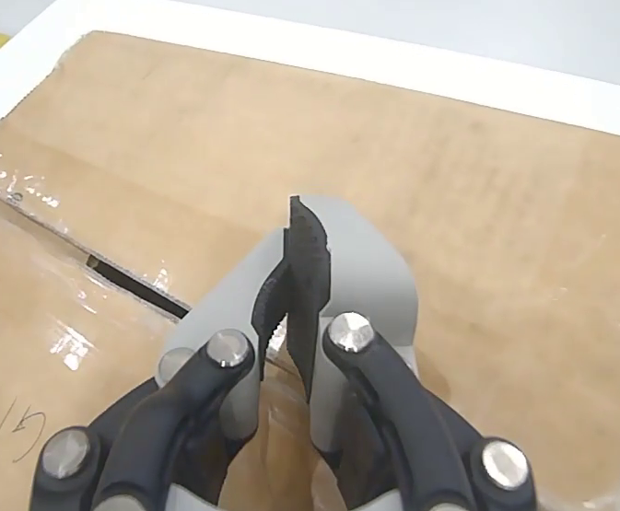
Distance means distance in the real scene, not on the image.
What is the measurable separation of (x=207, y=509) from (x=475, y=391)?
7.8 cm

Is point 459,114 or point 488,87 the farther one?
point 488,87

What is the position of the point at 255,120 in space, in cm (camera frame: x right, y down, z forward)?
(-2.4, -5.7, 18.5)

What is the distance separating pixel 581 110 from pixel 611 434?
314 millimetres

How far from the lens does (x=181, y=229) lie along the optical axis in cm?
16.3

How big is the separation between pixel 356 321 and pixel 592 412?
0.068m

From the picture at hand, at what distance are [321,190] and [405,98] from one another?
5.1 cm

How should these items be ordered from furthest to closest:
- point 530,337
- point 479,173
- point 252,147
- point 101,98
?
point 101,98, point 252,147, point 479,173, point 530,337

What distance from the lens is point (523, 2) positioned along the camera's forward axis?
127.9cm

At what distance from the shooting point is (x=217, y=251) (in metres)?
0.153

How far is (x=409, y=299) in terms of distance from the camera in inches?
3.83

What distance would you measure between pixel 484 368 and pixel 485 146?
3.02 inches

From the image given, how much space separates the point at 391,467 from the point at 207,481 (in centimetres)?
3.4

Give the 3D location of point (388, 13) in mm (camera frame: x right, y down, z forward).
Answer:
(247, -779, 1379)

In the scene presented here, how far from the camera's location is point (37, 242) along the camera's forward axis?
0.586 ft

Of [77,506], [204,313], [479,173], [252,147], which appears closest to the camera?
[77,506]

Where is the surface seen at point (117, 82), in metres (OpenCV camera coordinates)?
(-0.102, -0.090, 0.223)

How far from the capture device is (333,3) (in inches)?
57.60

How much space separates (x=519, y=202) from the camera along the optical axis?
5.50 inches

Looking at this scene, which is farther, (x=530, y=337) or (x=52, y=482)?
(x=530, y=337)

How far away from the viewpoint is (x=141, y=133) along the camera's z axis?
0.198 m

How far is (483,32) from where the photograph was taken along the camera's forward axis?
1.254m

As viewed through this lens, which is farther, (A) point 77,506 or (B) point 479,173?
(B) point 479,173
